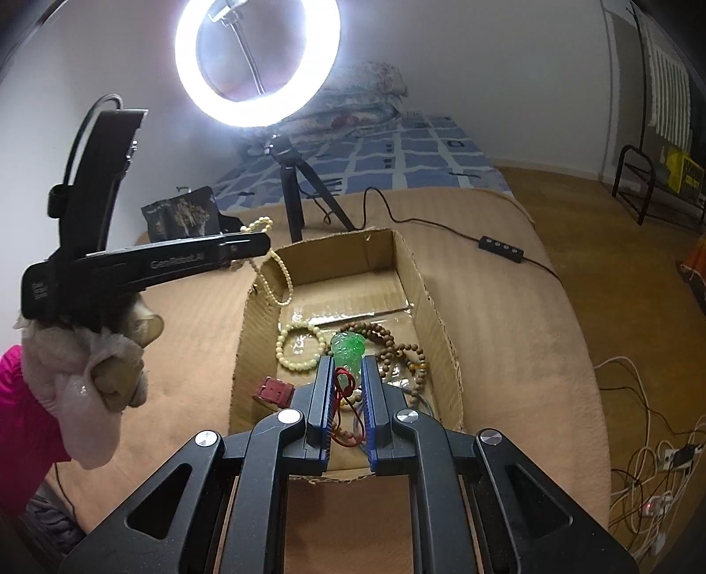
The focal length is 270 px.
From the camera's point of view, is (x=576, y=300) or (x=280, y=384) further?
(x=576, y=300)

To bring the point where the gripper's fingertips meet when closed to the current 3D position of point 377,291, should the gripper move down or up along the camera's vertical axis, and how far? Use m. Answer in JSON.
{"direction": "up", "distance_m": 0.039}

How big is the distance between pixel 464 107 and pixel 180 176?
144.0 cm

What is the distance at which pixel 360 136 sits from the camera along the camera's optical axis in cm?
98.2

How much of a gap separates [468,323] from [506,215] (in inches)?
10.62

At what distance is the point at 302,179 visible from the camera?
724mm

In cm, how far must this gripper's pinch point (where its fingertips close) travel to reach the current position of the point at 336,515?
15.4

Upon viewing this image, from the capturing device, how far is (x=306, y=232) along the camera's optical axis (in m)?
0.481

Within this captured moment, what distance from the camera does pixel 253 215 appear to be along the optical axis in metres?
0.577

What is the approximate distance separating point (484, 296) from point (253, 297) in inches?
10.70

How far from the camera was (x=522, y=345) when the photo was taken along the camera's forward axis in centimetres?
24.7

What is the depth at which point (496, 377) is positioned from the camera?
0.230m

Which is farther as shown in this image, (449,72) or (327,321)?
(449,72)

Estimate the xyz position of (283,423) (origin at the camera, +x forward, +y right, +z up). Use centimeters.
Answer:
(7.3, -1.9, -3.9)

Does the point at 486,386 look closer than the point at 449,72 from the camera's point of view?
Yes

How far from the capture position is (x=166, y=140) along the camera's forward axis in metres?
0.677

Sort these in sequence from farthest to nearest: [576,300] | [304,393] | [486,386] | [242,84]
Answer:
[576,300], [242,84], [486,386], [304,393]

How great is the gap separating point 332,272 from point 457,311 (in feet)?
0.547

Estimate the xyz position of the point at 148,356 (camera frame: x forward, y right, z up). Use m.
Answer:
(0.333, -0.309, -0.097)

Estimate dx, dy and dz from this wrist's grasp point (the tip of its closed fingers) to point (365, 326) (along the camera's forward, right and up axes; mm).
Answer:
(156, 18, 1)

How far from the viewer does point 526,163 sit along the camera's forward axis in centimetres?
127.3

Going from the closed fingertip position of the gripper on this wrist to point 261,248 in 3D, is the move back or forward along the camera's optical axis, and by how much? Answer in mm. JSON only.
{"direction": "forward", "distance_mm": 73}

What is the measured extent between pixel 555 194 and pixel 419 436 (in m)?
1.584

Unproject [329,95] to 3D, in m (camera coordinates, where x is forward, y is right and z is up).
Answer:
(0.857, -0.071, 0.777)

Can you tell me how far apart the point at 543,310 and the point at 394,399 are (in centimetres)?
29.0

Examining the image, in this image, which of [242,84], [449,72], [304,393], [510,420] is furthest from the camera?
[449,72]

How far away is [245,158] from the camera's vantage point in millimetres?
1105
